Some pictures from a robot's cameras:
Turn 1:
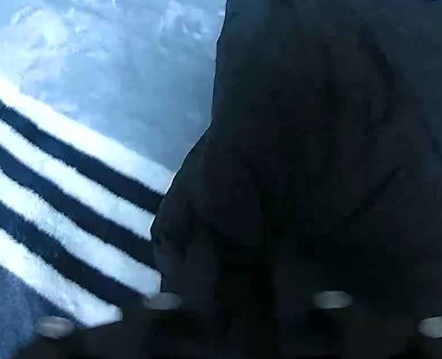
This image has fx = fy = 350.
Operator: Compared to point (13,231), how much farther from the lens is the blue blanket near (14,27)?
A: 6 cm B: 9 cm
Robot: A
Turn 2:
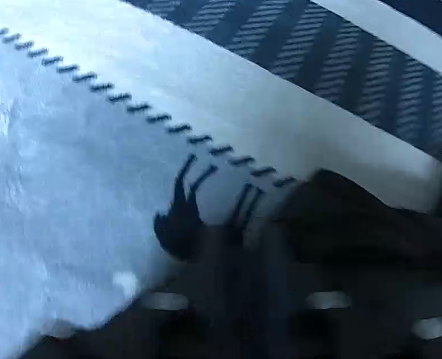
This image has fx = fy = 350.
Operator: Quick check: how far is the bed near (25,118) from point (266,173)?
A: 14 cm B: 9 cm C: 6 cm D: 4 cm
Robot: A
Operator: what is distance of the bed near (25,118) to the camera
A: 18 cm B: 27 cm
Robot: A
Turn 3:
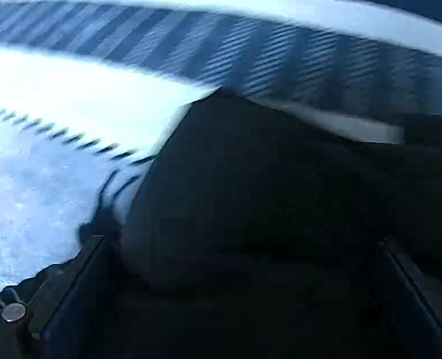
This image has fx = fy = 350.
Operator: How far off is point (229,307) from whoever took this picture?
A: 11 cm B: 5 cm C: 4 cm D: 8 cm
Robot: A
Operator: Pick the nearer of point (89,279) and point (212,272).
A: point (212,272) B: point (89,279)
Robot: B
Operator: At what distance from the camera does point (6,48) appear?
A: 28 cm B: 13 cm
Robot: A
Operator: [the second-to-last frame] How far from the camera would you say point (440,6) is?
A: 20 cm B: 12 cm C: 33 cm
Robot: C
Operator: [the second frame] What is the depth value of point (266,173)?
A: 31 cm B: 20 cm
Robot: B
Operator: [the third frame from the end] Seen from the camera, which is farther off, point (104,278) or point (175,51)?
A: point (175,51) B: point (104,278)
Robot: A
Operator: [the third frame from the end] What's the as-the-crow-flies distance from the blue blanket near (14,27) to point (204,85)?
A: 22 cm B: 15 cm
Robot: B
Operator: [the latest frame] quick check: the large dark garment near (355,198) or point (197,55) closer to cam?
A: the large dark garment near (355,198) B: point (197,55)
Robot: A
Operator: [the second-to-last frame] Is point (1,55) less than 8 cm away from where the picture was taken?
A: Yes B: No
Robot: B
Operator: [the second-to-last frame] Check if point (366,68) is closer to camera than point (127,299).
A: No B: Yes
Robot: A
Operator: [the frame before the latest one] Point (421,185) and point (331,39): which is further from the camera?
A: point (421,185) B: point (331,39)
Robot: B
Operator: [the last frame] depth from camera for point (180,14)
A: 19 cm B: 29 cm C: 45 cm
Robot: B
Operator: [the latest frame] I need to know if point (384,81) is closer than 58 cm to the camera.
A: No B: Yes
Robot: B
